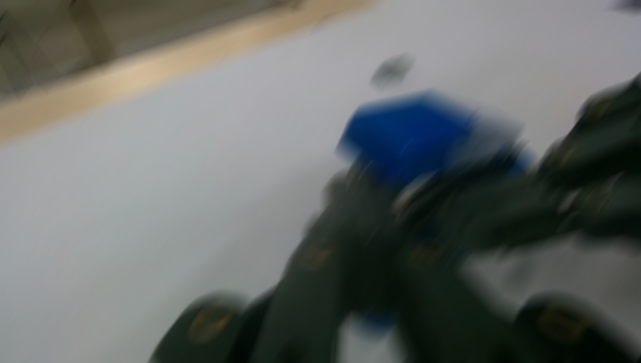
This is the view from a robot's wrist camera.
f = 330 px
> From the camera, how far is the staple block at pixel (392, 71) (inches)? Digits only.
9.9
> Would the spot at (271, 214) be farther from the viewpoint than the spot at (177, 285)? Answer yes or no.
Yes
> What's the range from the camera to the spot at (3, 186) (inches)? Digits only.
7.1
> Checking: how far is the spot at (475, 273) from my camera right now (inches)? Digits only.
5.9
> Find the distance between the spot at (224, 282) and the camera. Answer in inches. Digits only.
5.8
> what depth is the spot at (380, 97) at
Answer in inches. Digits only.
9.5
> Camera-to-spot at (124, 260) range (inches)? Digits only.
6.0
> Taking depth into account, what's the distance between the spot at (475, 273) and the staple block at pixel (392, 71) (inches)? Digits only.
6.4
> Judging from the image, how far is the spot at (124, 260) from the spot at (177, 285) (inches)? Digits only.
1.2
